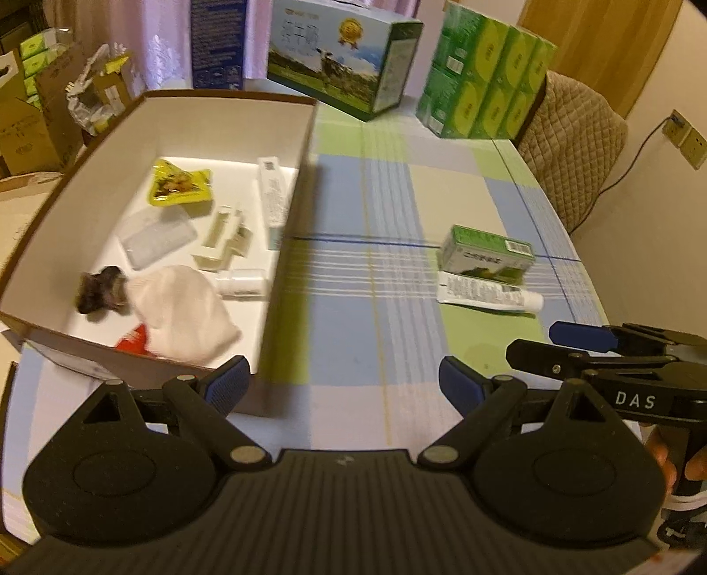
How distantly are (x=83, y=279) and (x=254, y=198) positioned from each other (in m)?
0.233

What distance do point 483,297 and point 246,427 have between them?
0.293 meters

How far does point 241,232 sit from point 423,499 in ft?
1.119

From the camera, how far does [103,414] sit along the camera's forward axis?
0.069 m

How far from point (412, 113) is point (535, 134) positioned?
347 millimetres

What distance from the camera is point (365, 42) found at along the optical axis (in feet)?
1.450

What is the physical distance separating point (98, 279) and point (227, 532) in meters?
0.327

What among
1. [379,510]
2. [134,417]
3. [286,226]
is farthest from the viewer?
[286,226]

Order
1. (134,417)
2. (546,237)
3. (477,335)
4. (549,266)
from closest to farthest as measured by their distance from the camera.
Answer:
(134,417) → (477,335) → (549,266) → (546,237)

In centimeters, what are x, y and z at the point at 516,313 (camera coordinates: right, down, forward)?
(21.4, 4.3, 37.9)

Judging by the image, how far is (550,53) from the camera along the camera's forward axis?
460 millimetres

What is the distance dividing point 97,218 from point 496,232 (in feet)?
1.765

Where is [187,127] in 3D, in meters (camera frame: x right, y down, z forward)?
(-0.220, -0.210, 0.380)

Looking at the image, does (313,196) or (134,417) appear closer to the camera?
(134,417)

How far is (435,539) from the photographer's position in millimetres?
38

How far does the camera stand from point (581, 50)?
1.681ft

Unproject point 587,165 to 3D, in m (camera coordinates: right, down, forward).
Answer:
(0.712, -0.341, 0.746)

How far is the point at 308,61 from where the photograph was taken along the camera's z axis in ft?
1.725

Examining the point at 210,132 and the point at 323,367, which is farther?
the point at 210,132

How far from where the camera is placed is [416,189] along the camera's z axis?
1.557ft

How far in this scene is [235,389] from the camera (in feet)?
0.382

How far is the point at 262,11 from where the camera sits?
1003 millimetres
